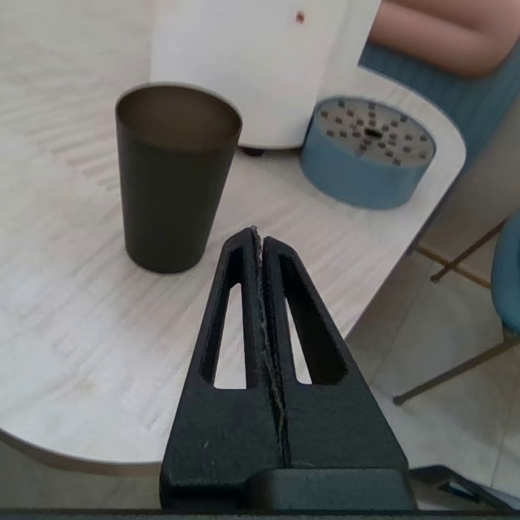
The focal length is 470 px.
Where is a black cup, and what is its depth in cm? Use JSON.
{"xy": [180, 125], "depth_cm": 32.7}
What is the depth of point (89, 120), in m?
0.504
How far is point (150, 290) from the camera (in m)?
0.354
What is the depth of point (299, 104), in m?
0.448
